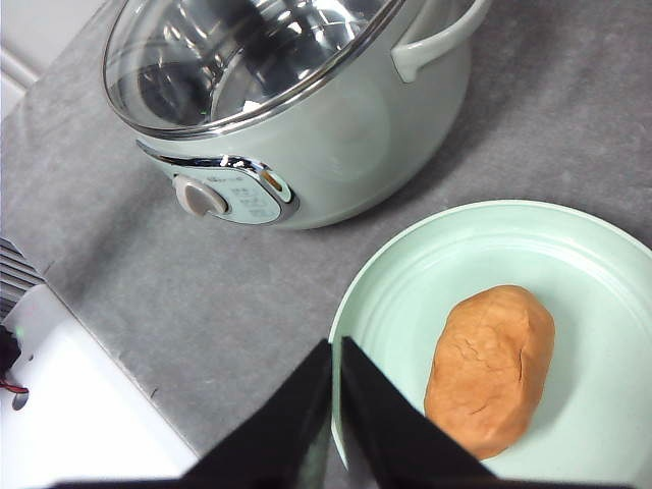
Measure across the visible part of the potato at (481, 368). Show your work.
True size ~ 5.5 cm
Opposite edges: (434, 356), (543, 384)
Apparent size = sqrt((543 - 434)**2 + (384 - 356)**2) = 113 px
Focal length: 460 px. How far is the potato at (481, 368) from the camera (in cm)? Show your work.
Depth = focal length * true size / apparent size = 460 * 5.5 / 113 = 22.4 cm
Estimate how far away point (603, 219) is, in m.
0.28
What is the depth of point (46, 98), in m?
0.67
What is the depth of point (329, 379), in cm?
10.2
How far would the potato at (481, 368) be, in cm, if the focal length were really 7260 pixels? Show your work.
Depth = focal length * true size / apparent size = 7260 * 5.5 / 113 = 353.4 cm
